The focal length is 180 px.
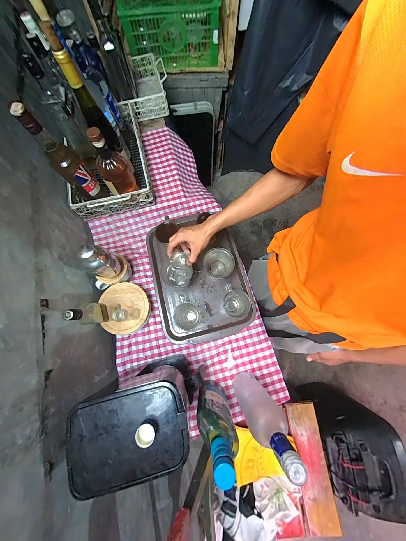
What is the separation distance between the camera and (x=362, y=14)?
16.3 centimetres

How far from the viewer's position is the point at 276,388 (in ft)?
1.75

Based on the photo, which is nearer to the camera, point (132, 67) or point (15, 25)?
point (15, 25)

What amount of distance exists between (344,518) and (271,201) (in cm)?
171.4

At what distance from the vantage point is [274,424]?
32.4cm

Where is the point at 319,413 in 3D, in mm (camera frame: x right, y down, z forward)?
(507, 623, 781)

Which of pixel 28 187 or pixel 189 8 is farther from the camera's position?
pixel 189 8

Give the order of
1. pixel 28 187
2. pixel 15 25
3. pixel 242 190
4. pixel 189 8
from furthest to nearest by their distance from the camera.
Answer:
pixel 242 190, pixel 189 8, pixel 15 25, pixel 28 187

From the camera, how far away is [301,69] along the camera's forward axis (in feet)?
2.84

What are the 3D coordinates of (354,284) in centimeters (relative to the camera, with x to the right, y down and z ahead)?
(21.5, 1.9, 25.5)

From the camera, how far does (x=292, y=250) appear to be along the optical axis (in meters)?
0.40

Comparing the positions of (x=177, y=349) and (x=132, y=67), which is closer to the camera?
(x=177, y=349)

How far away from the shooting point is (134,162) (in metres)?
0.69

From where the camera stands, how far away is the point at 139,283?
2.008 feet

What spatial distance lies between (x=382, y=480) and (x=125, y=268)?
1136mm

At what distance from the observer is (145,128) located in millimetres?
720

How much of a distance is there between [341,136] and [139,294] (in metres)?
0.55

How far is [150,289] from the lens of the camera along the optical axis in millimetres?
608

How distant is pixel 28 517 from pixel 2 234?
1.492ft

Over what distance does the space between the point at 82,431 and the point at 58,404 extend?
0.355ft

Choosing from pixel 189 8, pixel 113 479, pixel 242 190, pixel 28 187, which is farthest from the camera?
pixel 242 190

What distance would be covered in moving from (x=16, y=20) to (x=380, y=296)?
120.9cm

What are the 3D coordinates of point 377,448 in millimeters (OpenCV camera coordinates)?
(642, 655, 659)
